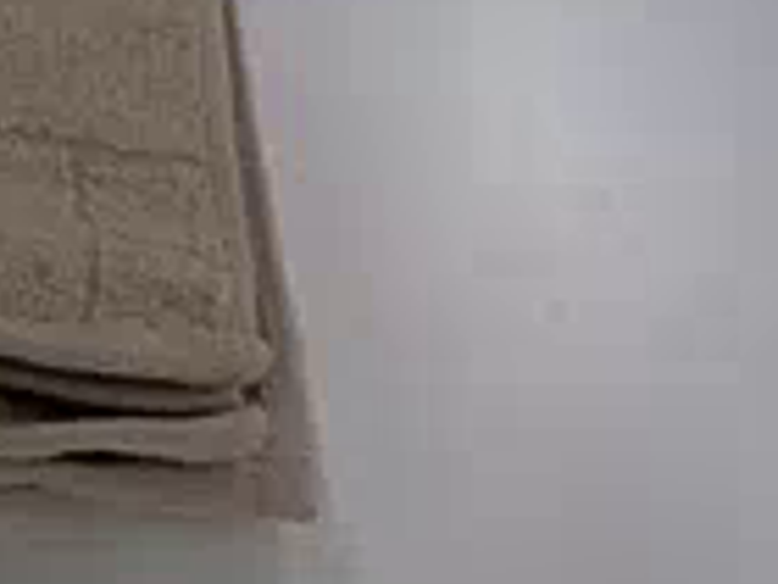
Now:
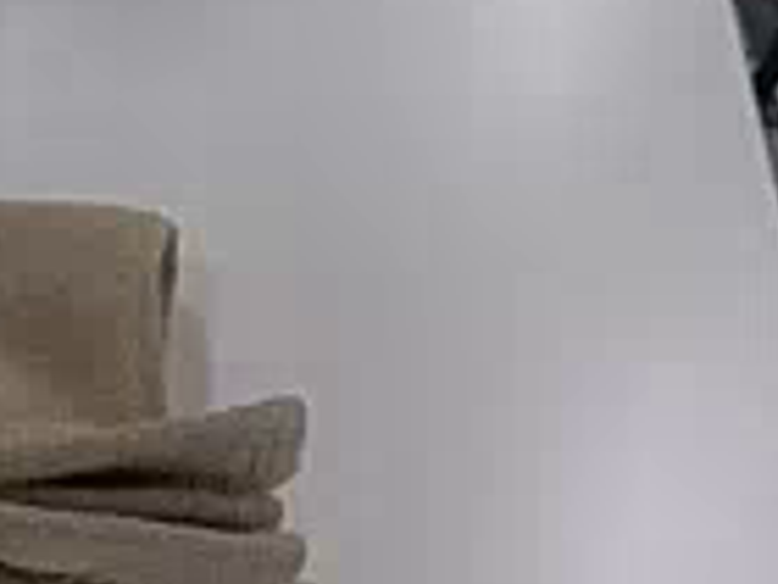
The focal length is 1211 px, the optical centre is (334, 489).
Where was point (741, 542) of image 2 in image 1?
out of view
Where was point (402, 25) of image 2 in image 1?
out of view
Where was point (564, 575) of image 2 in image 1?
out of view
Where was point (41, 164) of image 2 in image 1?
out of view
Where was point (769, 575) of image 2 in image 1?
out of view
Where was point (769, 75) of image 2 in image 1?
out of view
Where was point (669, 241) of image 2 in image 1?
out of view
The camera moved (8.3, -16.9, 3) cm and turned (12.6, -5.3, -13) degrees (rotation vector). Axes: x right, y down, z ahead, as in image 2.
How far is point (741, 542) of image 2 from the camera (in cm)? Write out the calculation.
Same point in image 1: out of view, so can't triangulate
Depth ≈ 42.6 cm
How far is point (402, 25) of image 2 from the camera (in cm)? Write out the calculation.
Same point in image 1: out of view, so can't triangulate
Depth ≈ 54.9 cm
